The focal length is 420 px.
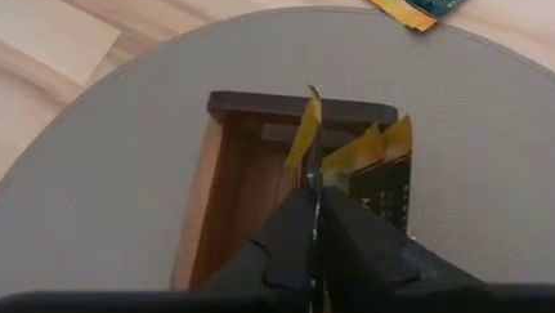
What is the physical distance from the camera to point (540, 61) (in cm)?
19.8

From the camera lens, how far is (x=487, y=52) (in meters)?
0.20

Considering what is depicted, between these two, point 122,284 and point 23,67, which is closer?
point 122,284

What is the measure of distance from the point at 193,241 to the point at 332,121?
0.07 metres

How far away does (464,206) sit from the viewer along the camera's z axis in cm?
18.7

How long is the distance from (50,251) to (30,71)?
11.7 cm

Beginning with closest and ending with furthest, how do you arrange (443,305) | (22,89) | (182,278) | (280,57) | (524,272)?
1. (443,305)
2. (182,278)
3. (524,272)
4. (280,57)
5. (22,89)

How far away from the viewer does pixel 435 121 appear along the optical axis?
0.20 meters

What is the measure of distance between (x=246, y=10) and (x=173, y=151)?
92 millimetres

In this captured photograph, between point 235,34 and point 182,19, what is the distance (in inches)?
1.44

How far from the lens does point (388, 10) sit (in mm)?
219

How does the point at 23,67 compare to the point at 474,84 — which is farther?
the point at 23,67

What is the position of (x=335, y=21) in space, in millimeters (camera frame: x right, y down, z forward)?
(32, -75, 226)

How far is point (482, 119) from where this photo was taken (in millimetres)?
196

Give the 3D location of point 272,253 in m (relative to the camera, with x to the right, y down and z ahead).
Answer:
(-0.001, 0.016, 0.070)

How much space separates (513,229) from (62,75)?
0.849 ft

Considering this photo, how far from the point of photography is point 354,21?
22.4cm

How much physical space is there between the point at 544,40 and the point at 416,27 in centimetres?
6.1

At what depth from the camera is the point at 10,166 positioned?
0.24 metres

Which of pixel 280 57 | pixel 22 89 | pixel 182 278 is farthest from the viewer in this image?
pixel 22 89

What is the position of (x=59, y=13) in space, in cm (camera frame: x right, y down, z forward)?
(-14.3, -9.4, 26.9)

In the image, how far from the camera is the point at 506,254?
178 mm

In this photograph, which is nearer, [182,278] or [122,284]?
[182,278]
